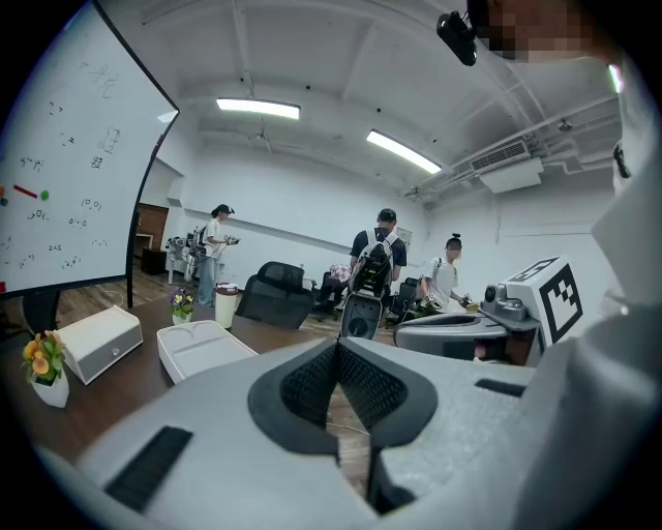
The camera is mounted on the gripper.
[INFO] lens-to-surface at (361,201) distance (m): 3.19
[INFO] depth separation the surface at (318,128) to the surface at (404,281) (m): 1.31
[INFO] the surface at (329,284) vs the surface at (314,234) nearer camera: surface at (329,284)
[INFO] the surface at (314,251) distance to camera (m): 3.09
